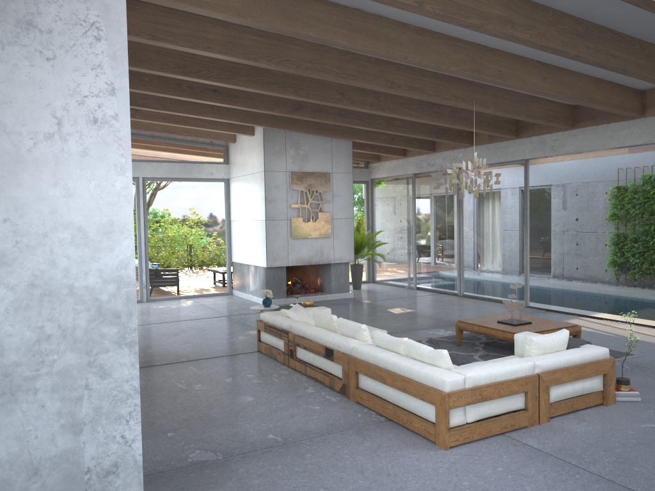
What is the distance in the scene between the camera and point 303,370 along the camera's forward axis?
6243 mm

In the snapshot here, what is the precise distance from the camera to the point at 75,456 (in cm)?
214

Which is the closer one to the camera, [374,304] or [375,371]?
[375,371]

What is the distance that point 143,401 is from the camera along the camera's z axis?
5442mm

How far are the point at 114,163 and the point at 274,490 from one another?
95.0 inches

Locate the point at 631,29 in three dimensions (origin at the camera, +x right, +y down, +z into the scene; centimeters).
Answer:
(328, -233, 612)

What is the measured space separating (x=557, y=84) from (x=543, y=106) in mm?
1617

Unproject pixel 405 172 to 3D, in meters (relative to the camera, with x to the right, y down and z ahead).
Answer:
(1.85, -1.74, 13.50)

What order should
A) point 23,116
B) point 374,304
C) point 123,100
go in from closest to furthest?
point 23,116, point 123,100, point 374,304

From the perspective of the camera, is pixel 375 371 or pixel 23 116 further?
pixel 375 371

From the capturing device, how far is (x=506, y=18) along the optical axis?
17.7 ft

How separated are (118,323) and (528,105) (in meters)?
8.14

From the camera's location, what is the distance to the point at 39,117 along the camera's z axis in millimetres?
2045

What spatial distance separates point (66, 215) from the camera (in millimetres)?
2098

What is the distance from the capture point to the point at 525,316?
7.67 m

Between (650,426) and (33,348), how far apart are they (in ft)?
15.0

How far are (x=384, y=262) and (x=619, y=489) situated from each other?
36.3 feet

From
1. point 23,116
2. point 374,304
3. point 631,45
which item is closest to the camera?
point 23,116

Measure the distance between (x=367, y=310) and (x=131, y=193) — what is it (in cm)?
859

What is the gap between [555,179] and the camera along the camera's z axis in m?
14.9

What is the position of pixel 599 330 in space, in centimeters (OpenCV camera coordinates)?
(399, 125, 831)

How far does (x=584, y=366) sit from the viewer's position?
16.1ft

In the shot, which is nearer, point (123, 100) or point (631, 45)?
point (123, 100)
